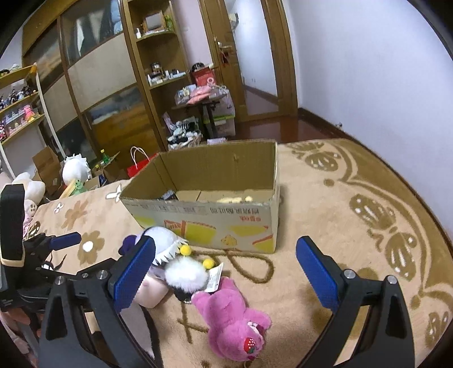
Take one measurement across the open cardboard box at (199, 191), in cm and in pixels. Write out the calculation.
Actual size ≈ 18.0 cm
Edges: (197, 246), (202, 145)
Size in pixels = √((202 − 197)² + (246 − 145)²) = 101 px
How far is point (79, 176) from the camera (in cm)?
85.6
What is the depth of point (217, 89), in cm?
115.1
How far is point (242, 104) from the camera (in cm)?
183.0
